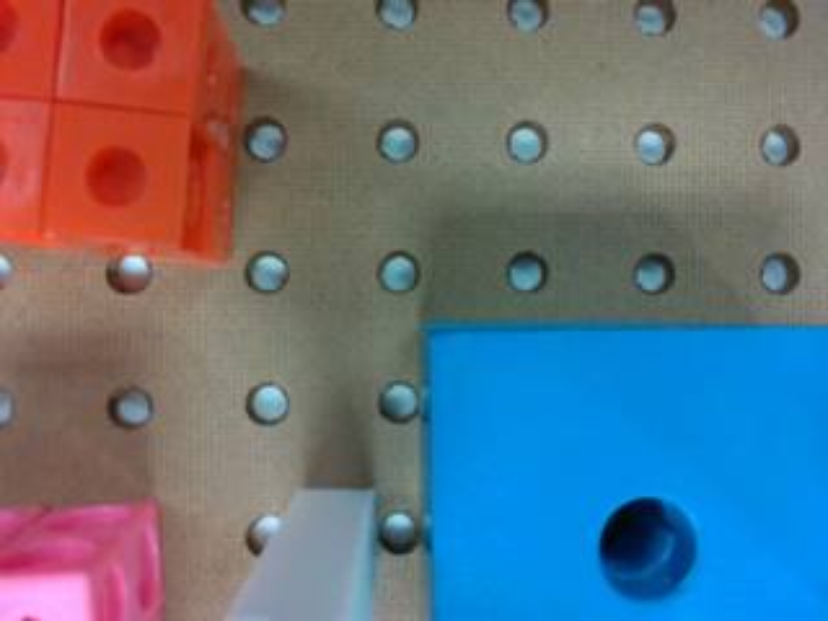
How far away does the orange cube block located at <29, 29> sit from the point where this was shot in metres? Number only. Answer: 0.11
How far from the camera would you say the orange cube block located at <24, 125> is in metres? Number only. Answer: 0.11
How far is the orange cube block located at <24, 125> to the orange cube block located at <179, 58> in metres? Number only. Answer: 0.02
